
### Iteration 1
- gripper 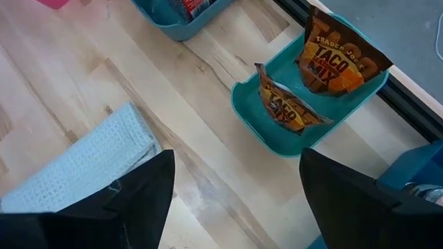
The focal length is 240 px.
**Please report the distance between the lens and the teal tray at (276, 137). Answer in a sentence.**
I'd estimate 31.1 cm.

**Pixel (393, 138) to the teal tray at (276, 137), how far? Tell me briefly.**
About 13.8 cm, straight-line.

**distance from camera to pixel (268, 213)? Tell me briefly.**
Estimated at 30.1 cm.

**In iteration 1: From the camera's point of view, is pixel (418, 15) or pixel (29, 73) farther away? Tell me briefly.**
Probably pixel (418, 15).

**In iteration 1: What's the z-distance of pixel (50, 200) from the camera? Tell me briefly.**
Around 31.1 cm.


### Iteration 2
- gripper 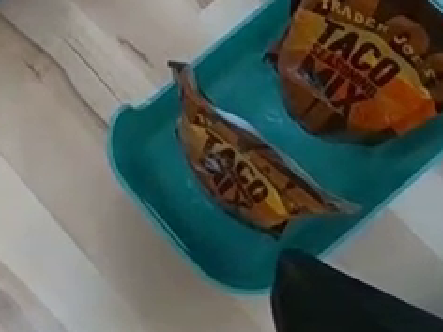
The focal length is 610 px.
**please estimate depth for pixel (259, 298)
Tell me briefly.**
Around 31.7 cm.

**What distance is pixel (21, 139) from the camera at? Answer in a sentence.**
I'd say 32.0 cm.


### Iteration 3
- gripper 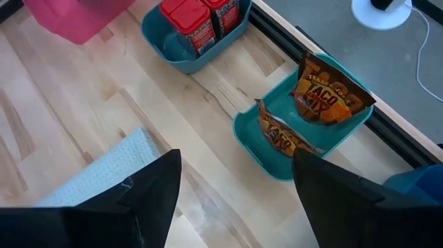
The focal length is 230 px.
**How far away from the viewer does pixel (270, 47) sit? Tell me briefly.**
35.5 cm.


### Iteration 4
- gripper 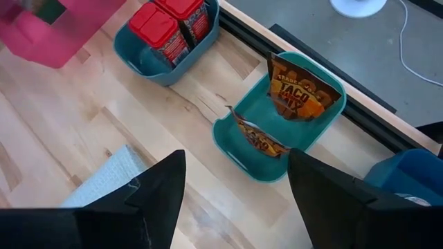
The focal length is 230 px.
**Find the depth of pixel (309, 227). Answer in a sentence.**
The camera is 8.7 cm from pixel (309, 227).


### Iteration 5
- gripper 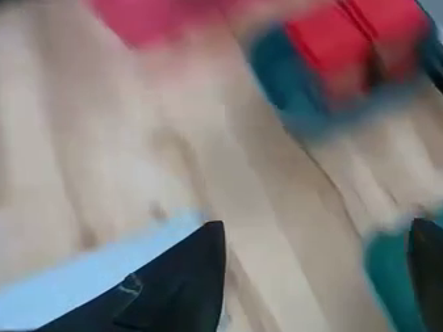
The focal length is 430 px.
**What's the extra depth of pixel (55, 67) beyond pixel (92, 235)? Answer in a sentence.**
It's 10.7 cm farther away.

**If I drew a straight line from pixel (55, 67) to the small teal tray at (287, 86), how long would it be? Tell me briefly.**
About 26.7 cm, straight-line.

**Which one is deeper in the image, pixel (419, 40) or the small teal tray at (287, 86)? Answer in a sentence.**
The small teal tray at (287, 86) is more distant.

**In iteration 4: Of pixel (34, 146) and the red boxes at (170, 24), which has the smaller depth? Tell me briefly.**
The red boxes at (170, 24), I think.

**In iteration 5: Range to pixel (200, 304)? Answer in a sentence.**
It's 8.2 cm away.

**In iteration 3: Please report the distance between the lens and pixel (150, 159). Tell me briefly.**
Estimated at 30.7 cm.

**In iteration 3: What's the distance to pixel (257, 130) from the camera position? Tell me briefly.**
Approximately 32.7 cm.

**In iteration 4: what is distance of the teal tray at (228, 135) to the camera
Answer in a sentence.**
The depth is 32.7 cm.

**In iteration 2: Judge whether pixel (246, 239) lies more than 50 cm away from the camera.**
no

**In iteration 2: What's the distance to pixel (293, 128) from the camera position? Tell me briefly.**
Maybe 33.4 cm.

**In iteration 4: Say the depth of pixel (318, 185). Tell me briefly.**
8.0 cm, roughly.

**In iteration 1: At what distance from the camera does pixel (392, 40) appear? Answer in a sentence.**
It's about 114.2 cm away.

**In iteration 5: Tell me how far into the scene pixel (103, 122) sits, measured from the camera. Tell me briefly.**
Estimated at 45.5 cm.

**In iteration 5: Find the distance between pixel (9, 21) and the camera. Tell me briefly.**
Looks like 56.6 cm.

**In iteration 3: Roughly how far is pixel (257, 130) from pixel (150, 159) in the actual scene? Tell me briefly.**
Just about 15.5 cm.

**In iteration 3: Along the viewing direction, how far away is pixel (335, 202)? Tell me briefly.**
Estimated at 7.4 cm.

